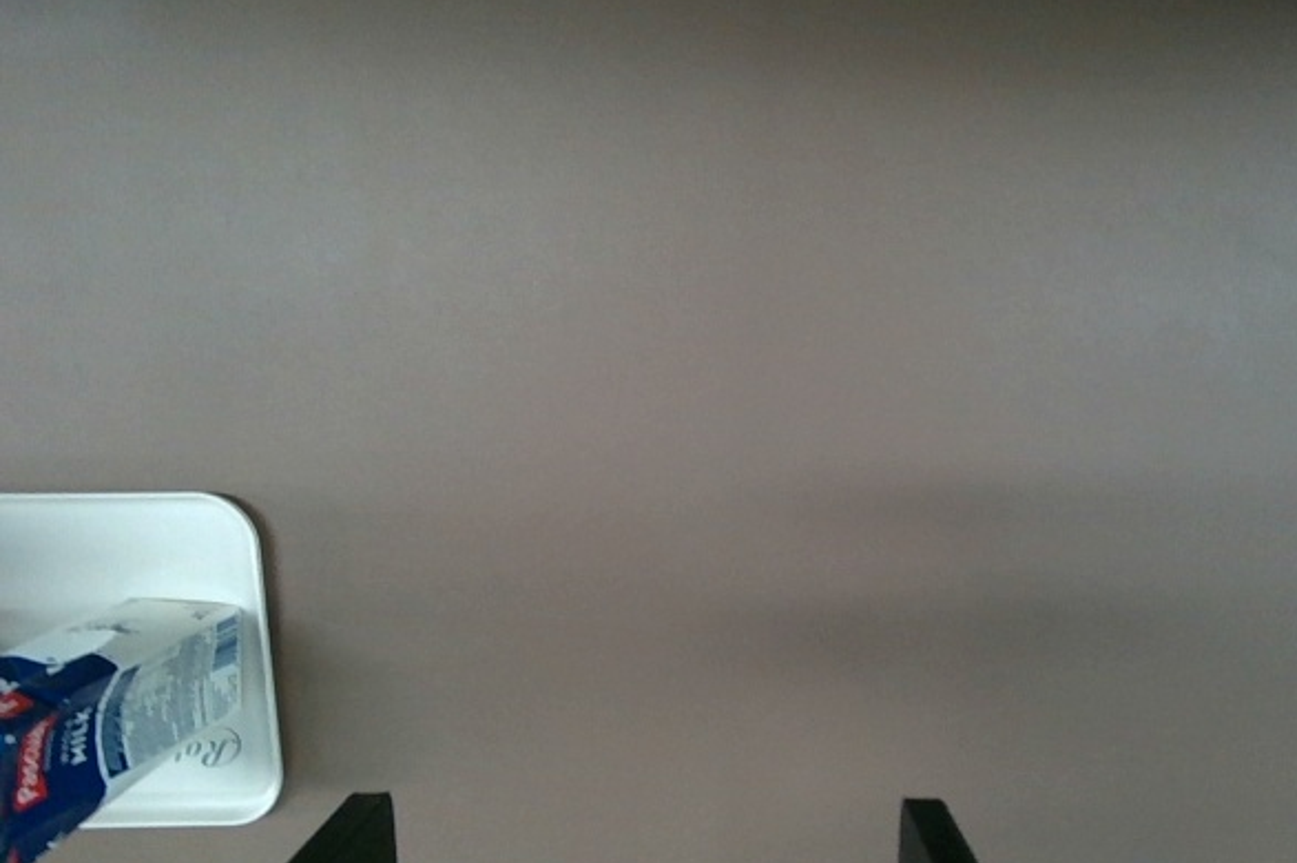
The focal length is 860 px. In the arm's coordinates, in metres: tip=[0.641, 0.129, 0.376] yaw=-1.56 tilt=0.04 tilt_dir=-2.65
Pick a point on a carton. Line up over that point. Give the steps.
Carton: pixel (111, 691)
Going straight down, the gripper lands at: (678, 512)
Error right in the picture ≈ -0.284 m
Error up in the picture ≈ -0.068 m
Picture right, in the arm's axes = (cos(yaw), sin(yaw)) = (cos(-1.56), sin(-1.56)) = (0.011, -1.000)
Picture up, in the arm's axes = (-sin(yaw), cos(yaw)) = (1.000, 0.011)
Move = error right × picture right + error up × picture up = -0.284 × (0.011, -1.000) + (-0.068) × (1.000, 0.011) = (-0.071, 0.283) m
New position = tip + move = (0.641, 0.129) + (-0.071, 0.283) = (0.570, 0.412) m
Length of the move = √((-0.071)² + 0.283²) = 0.292 m
Already lined up (within 0.02 m)? 0.292 ≥ 0.02, so no
